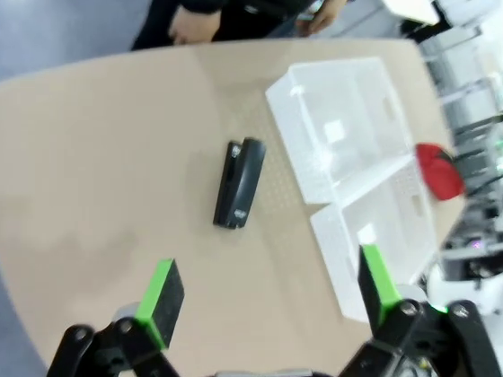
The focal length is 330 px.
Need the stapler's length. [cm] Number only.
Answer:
11.7
